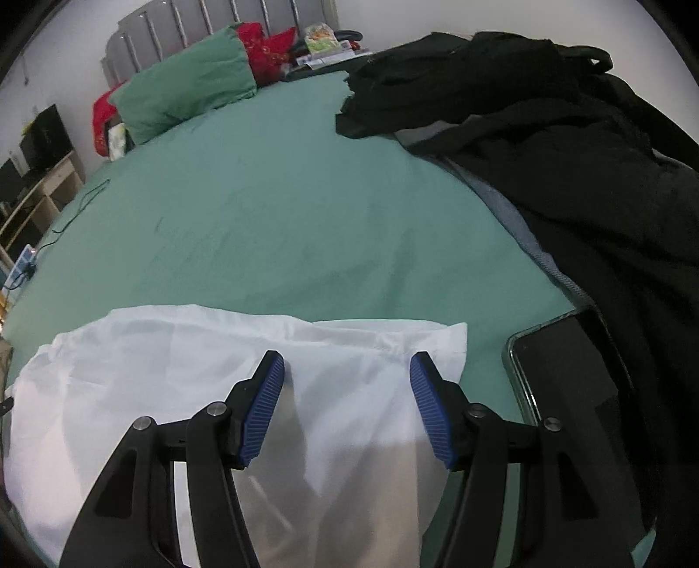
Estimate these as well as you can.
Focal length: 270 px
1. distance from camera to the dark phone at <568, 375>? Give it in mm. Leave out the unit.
96
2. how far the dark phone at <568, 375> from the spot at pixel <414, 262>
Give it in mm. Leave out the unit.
113
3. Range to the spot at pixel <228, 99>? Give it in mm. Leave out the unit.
728
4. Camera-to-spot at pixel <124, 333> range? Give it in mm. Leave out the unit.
157
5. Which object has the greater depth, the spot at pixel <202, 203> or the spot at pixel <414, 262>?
spot at pixel <202, 203>
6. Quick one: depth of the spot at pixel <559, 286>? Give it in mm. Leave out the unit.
132
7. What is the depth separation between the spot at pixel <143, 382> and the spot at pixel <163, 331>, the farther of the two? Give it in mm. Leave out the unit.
21
